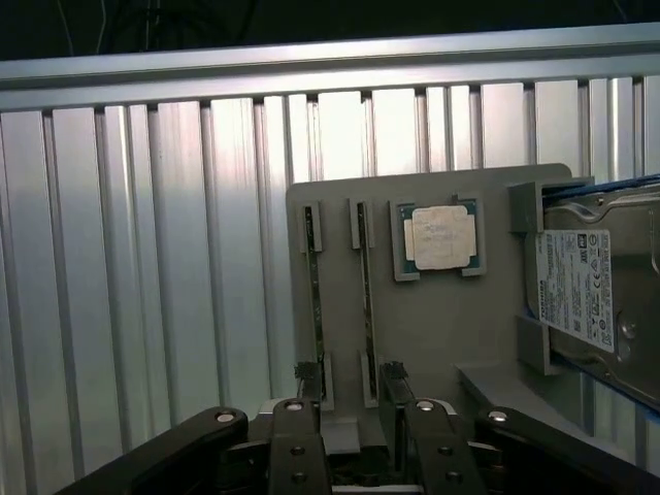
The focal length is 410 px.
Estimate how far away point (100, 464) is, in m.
0.311
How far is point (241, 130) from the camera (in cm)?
30.0
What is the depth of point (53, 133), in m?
0.305
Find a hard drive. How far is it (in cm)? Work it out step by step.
Pixel: (592, 262)
Endpoints: (592, 186), (592, 374)
Size in pixels = 374 − 186 = 188 px
Real size ≈ 10.4 cm
Depth = focal length × real size ÷ size in pixels = 410 × 10.4 ÷ 188 = 22.7 cm
